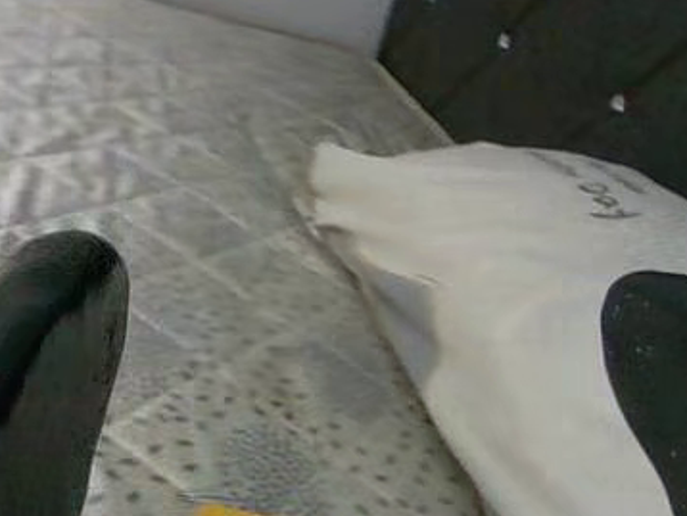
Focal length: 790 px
[request] What's the 3D distance pixel [332, 79] to pixel [634, 399]? Round it. Don't use digits.
[reply] Forty-eight inches.
[request] What's the 3D distance pixel [611, 175] to pixel [515, 328]? Round it. Don't use digits.
[reply] Nine inches.
[request] What's the 3D distance pixel [663, 361] to pixel [139, 23]? Round it. Don't use digits.
[reply] Forty-seven inches.
[request] Depth of pixel [611, 175] from the viewer? Round it. Don't use digits.
[reply] Twenty-four inches.
[request] I need to know which of pixel [219, 281] and pixel [332, 79] is farther from the camera.
[reply] Pixel [332, 79].
[request] How big is the depth gap between pixel [139, 23] and pixel [515, 328]? Round it. Don't use digits.
[reply] Twenty-eight inches.
